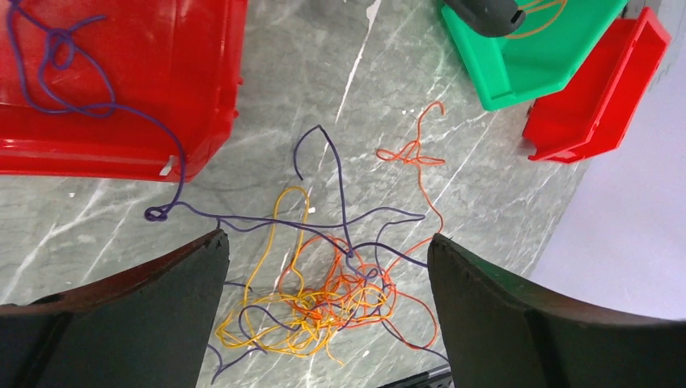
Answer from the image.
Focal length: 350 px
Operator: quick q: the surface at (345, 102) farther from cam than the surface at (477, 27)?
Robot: yep
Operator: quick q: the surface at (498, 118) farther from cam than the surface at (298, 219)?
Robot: yep
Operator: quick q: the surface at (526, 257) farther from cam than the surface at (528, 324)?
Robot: yep
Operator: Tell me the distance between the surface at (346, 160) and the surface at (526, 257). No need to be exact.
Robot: approximately 20 inches
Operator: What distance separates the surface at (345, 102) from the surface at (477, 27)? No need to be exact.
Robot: approximately 6 inches
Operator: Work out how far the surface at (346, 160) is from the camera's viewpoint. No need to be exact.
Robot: approximately 12 inches
